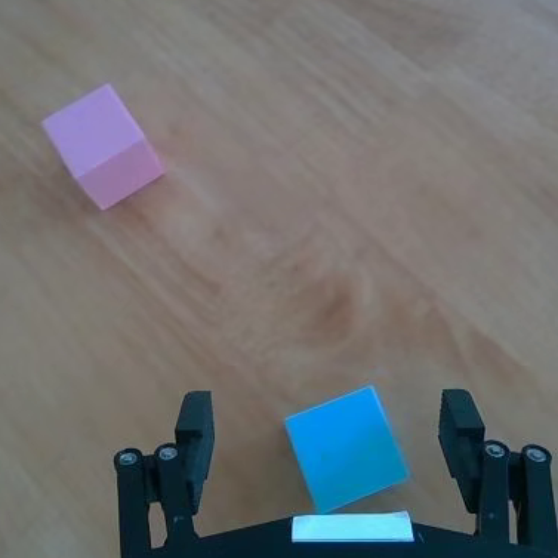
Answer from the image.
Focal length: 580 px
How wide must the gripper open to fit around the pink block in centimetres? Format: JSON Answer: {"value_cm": 3.0}
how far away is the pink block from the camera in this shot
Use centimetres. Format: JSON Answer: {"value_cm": 21.5}
